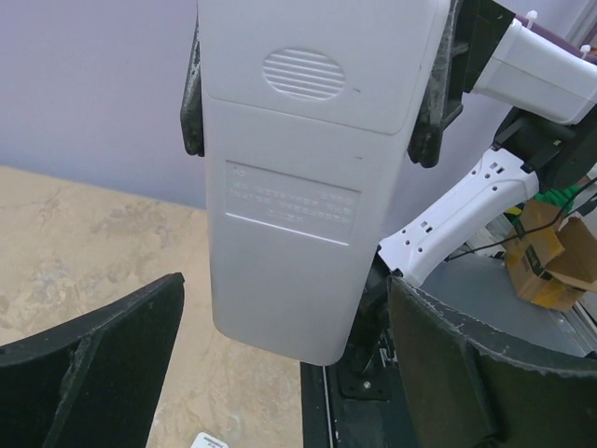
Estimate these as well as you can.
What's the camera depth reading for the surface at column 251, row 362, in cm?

46.6 cm

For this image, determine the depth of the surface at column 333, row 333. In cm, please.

12.7 cm

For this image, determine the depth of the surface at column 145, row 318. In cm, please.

11.2 cm

